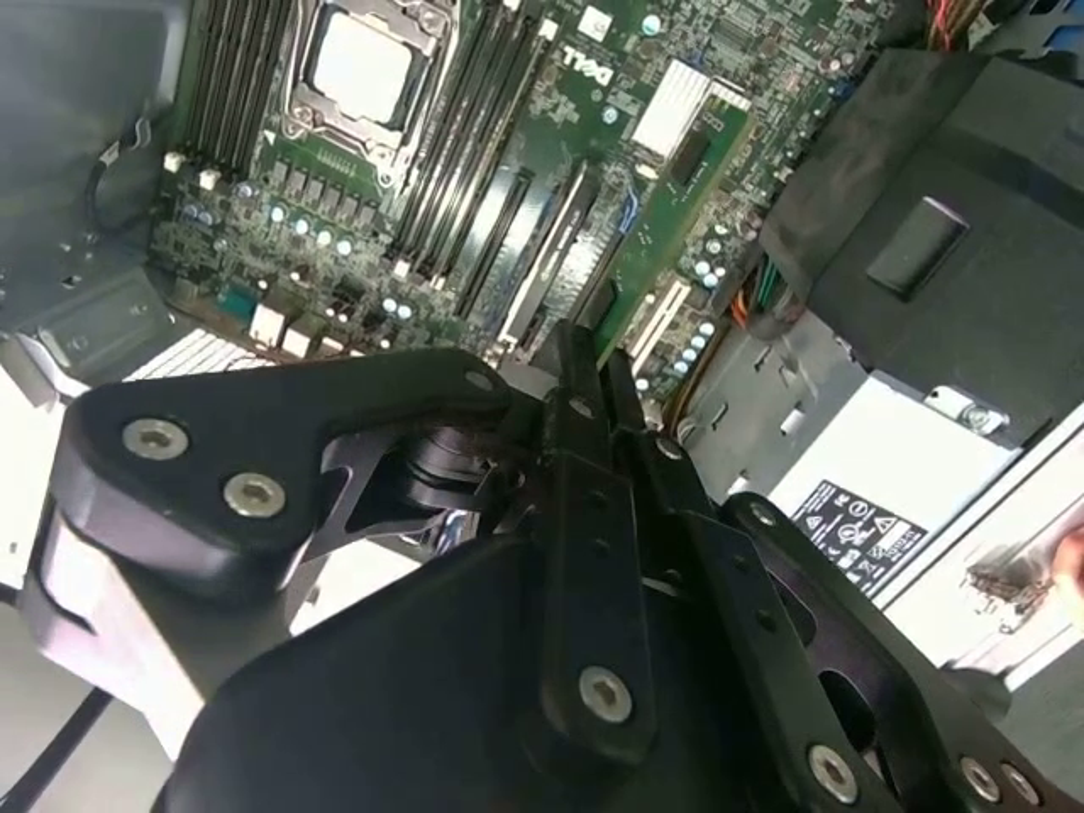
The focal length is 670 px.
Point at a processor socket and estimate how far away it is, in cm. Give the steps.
Location: (370, 63)
Edge pixels: (290, 71), (434, 97)
Size in the image = √((434 − 290)² + (97 − 71)²) = 146 px
Physical size ≈ 7.5 cm
Depth = focal length × physical size / size in the image = 670 × 7.5 / 146 = 34.4 cm
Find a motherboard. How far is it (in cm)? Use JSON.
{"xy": [397, 173], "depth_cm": 36.2}
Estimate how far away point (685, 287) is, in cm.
36.1
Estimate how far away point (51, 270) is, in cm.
31.5
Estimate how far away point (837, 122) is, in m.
0.298
